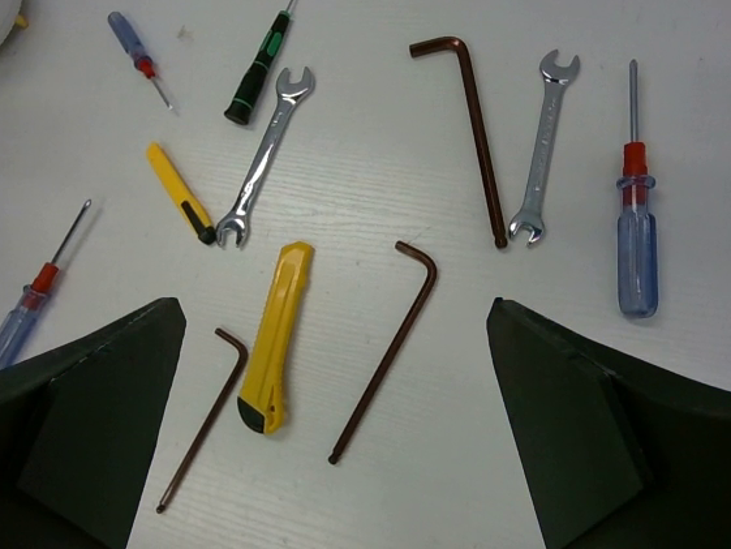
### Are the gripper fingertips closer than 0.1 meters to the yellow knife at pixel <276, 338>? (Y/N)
N.

